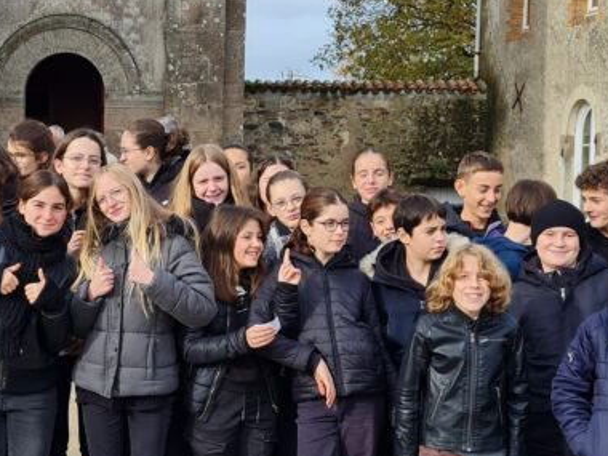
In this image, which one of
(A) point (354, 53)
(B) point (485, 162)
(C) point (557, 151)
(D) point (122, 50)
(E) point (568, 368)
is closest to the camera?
(E) point (568, 368)

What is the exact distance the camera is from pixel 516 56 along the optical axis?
67.0 feet

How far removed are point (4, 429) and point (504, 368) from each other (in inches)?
76.4

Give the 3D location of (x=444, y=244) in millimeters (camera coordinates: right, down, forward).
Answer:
(533, 64, 4627)

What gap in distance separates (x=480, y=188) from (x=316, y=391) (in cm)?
142

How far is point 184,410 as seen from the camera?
469 cm

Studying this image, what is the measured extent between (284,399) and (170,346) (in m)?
0.54

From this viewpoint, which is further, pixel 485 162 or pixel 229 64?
pixel 229 64

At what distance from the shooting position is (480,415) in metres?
4.15

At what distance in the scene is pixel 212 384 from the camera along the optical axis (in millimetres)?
4520

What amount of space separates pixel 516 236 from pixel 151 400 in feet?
5.75

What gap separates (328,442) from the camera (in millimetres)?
4453

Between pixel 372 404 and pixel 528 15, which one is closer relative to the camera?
pixel 372 404

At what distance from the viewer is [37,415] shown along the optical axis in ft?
14.8

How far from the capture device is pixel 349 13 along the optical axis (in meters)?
28.5

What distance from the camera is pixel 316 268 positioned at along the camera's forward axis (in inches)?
179

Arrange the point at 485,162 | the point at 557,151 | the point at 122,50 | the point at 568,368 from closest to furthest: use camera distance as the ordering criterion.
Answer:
the point at 568,368 → the point at 485,162 → the point at 122,50 → the point at 557,151

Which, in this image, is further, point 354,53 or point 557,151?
point 354,53

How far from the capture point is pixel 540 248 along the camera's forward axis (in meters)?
4.67

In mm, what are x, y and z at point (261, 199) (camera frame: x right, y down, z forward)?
(-219, -143, 5964)

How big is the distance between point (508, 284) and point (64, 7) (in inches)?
410

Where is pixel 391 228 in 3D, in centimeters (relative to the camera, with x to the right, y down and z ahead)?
(37, 0, 514)

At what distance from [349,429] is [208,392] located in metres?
0.56
